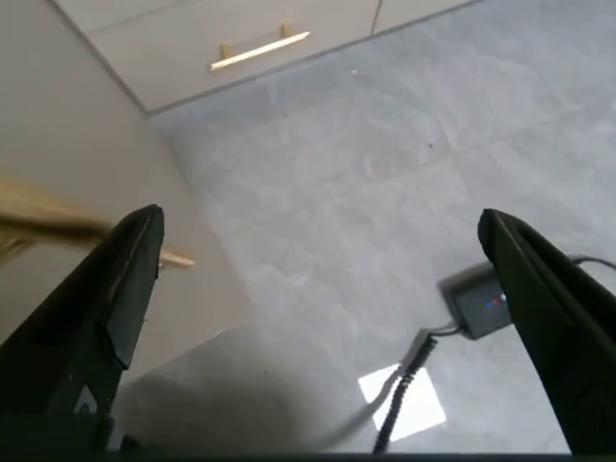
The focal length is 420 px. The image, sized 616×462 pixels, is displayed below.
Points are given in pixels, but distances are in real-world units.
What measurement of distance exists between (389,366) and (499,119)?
0.532 metres

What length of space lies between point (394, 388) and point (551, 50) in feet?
2.473

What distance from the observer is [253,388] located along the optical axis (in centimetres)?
74.3

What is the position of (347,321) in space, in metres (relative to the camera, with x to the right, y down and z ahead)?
(0.070, 0.165, 0.767)

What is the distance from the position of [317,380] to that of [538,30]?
842 millimetres

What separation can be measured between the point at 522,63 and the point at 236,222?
0.671 metres

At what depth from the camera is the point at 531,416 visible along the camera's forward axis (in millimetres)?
775

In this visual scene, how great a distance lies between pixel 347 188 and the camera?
0.817 meters

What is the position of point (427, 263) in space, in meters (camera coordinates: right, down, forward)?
(0.223, 0.062, 0.795)

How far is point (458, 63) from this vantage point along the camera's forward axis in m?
0.874

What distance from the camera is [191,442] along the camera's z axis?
2.388 ft

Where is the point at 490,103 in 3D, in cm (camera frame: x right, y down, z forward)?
(36.9, -25.8, 86.0)

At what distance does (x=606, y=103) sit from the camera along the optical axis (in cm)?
85.1

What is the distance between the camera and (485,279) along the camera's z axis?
785 mm

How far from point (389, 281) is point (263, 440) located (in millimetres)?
360

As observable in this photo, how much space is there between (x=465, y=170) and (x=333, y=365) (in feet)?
1.487

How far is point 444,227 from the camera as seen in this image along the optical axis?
81.1 cm

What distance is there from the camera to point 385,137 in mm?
838
